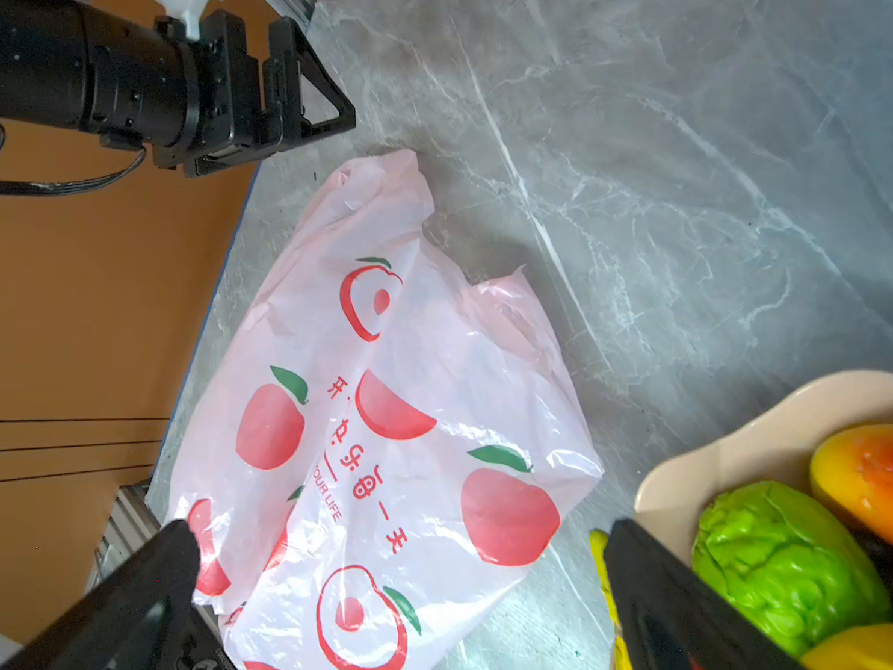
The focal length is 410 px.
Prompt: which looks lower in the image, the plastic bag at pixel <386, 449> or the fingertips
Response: the fingertips

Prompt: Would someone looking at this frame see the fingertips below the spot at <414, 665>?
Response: no

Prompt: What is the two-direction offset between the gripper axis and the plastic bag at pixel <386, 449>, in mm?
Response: left: 10 millimeters, down: 102 millimeters

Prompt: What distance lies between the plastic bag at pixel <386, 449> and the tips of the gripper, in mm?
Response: 166 millimeters

